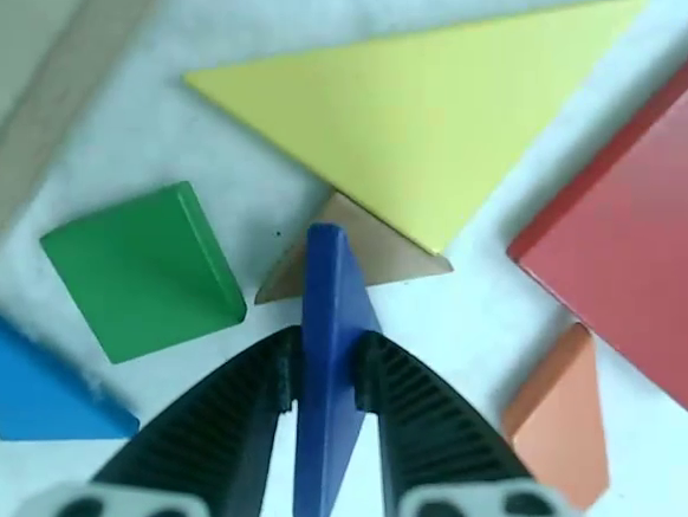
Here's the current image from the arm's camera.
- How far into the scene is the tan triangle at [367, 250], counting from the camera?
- About 4.9 in.
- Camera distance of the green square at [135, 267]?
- About 4.6 in.
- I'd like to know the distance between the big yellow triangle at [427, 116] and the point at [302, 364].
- About 2.3 in.
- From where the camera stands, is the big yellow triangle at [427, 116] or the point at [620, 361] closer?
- The big yellow triangle at [427, 116].
